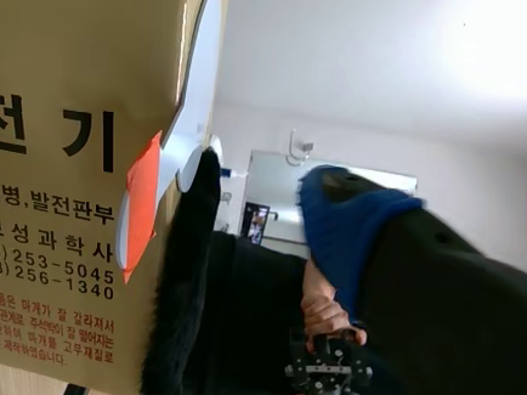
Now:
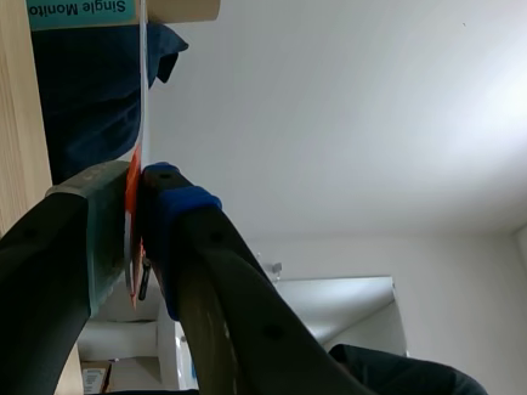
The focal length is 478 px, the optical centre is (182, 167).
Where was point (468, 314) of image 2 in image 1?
[477, 227]
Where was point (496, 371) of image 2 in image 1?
hidden
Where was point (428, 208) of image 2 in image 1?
[475, 118]
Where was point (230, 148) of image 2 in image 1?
[295, 13]
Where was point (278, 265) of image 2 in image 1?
[310, 145]
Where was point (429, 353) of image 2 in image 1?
hidden
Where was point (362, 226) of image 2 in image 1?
[402, 123]
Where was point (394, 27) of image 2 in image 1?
out of view
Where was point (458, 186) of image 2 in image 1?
[516, 101]
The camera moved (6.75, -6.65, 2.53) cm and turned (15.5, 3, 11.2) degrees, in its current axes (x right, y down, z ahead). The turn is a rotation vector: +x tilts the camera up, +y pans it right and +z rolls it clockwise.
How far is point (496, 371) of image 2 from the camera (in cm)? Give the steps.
Same point in image 1: hidden, so can't triangulate
Estimated depth ≈ 222.2 cm
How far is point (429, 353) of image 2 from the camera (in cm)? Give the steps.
Same point in image 1: hidden, so can't triangulate
Estimated depth ≈ 228.3 cm
